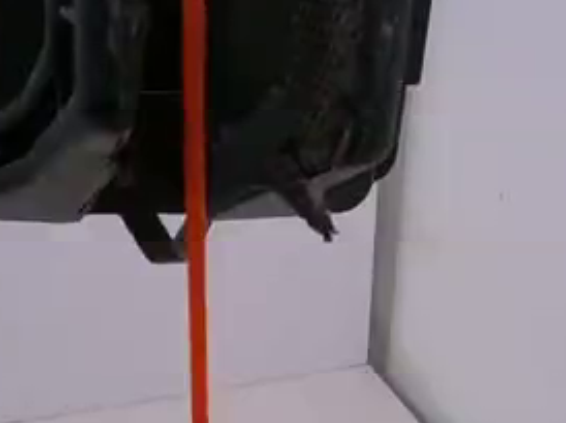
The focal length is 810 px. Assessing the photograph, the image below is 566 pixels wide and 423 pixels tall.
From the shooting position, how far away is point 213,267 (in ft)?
2.913

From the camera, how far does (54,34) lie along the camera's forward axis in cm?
10.9

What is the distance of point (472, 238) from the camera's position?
81.5 cm

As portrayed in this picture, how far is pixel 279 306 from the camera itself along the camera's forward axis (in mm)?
934

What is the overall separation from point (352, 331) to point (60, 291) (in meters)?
0.354

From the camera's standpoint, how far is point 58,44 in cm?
10.8

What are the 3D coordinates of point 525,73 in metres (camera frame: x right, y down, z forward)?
(0.201, -0.113, 0.720)

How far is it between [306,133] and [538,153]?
2.034 ft

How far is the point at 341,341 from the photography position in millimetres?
980

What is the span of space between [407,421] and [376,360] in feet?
0.416

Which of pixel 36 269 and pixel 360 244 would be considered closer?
pixel 36 269

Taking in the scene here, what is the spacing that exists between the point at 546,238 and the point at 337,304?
310mm

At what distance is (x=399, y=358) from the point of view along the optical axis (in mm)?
970

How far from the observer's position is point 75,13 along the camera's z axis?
10.4cm

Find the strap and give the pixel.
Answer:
(197, 329)

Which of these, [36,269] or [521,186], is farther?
[36,269]

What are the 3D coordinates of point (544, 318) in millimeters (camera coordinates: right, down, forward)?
(223, 94, 713)
